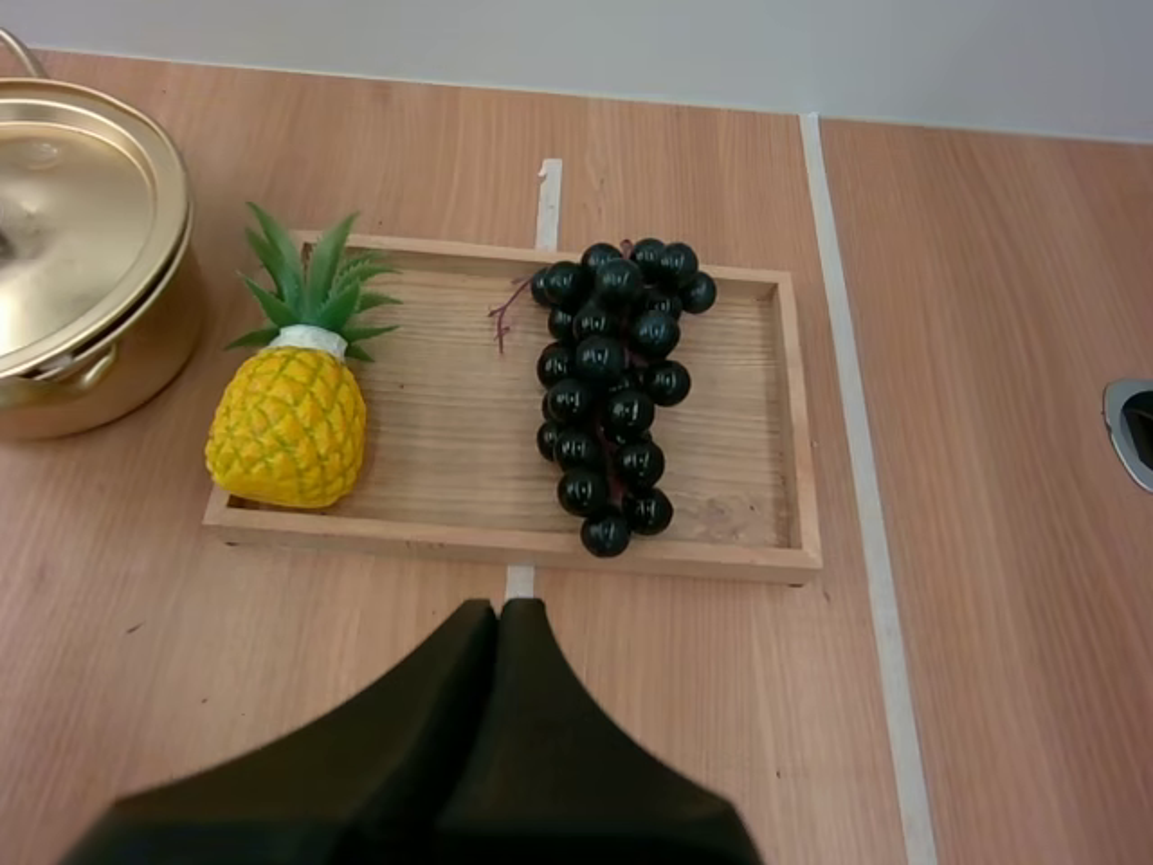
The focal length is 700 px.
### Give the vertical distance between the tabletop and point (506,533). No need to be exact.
2 cm.

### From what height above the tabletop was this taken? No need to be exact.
31 cm.

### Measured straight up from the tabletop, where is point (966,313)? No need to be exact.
0 cm.

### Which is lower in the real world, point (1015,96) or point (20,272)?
Point (1015,96).

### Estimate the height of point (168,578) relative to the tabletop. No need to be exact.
0 cm.

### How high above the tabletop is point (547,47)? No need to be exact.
3 cm.

